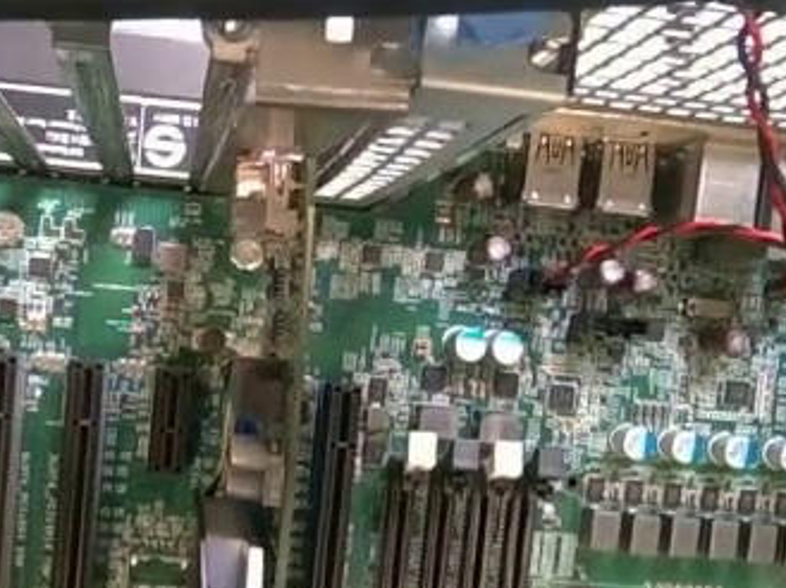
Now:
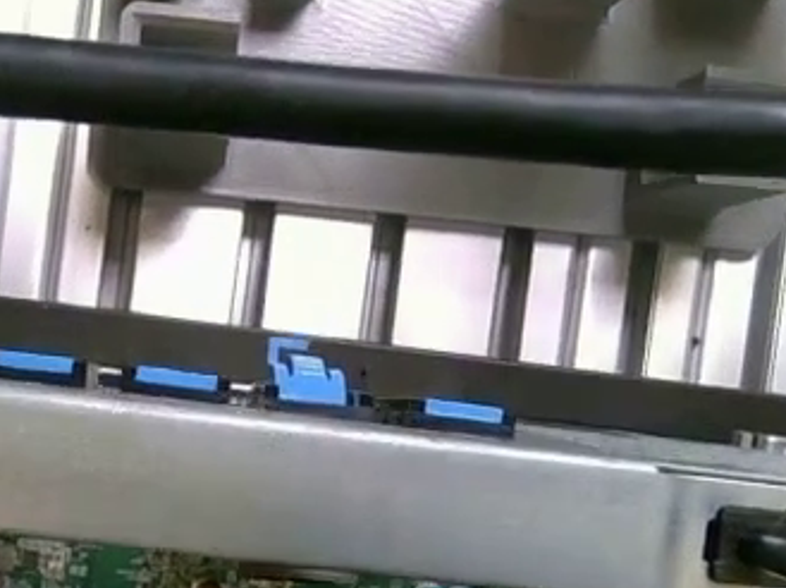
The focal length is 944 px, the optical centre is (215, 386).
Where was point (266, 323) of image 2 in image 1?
hidden
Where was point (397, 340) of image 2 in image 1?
hidden
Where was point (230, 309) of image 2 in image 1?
hidden
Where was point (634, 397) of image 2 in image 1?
hidden
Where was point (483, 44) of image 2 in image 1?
out of view
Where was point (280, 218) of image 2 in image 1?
out of view
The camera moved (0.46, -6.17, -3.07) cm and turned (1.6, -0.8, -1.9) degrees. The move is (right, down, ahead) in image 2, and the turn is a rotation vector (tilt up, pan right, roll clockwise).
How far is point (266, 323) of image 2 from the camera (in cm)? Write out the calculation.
In image 1: hidden, so can't triangulate
Depth by eye ≈ 28.1 cm
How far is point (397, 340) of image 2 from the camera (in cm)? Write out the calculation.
In image 1: hidden, so can't triangulate
Depth by eye ≈ 28.2 cm
